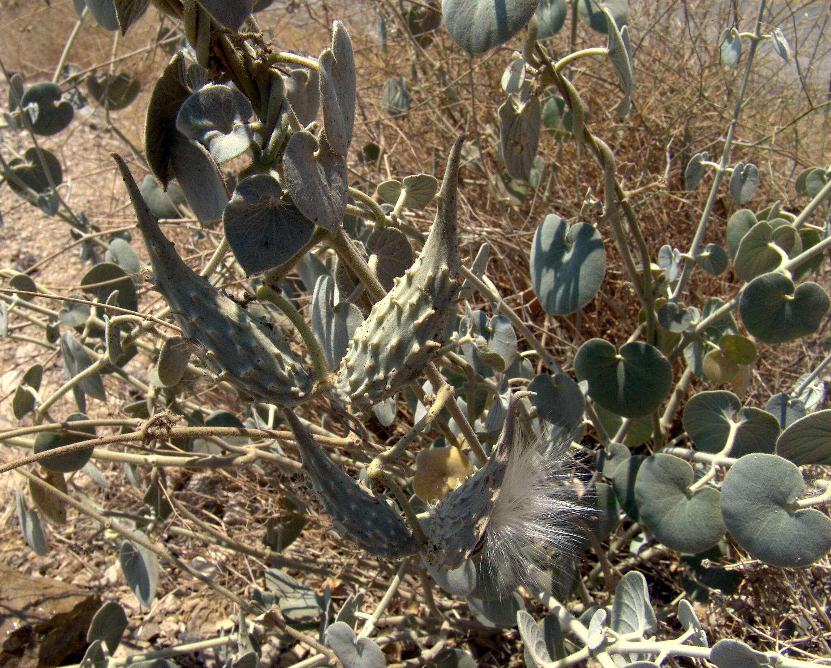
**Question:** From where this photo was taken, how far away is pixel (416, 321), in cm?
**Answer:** 20.2 centimetres.

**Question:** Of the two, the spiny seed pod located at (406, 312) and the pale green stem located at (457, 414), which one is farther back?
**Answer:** The pale green stem.

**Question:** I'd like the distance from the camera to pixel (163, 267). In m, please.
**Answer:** 0.199 metres.

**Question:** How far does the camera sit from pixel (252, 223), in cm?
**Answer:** 20.1 centimetres.

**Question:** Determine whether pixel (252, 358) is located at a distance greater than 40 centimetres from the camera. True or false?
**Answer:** False.

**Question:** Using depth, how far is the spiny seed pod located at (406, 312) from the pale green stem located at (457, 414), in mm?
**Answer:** 65 millimetres.

